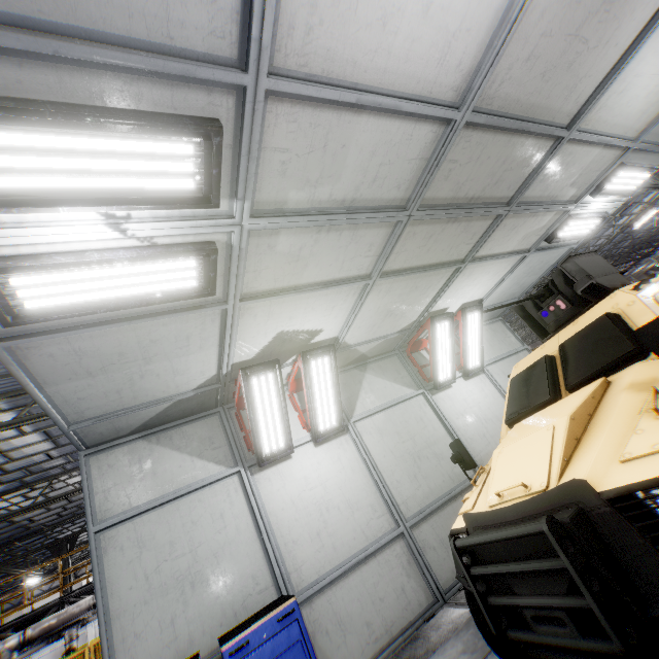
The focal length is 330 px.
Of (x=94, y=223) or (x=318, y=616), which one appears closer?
(x=94, y=223)

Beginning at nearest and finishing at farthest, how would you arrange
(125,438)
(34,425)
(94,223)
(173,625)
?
(94,223), (173,625), (125,438), (34,425)

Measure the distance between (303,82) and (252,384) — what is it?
381cm

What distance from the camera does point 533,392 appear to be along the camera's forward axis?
3.02 meters

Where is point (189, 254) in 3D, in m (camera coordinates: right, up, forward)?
(-1.17, 0.63, 2.77)

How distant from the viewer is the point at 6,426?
932 centimetres

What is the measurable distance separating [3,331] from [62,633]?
65.2 feet

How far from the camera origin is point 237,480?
5.01 meters

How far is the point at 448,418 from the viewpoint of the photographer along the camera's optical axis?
22.5ft

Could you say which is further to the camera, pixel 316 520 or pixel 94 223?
pixel 316 520

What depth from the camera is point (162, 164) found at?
2150mm

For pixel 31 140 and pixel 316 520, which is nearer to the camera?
pixel 31 140

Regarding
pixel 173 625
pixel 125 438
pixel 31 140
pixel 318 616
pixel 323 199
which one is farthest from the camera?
pixel 125 438

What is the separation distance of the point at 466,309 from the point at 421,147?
476cm

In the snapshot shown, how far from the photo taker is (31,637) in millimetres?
11031

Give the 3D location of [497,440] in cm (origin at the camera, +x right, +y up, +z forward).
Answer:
(351, -231, 688)

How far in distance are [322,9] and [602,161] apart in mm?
5283

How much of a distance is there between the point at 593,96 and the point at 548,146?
58 centimetres

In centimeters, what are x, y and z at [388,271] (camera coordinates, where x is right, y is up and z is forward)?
(85, 83, 471)

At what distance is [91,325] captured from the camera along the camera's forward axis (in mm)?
2990

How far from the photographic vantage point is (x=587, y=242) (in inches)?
935

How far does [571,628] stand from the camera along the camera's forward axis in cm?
156

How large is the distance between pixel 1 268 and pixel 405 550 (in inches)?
230
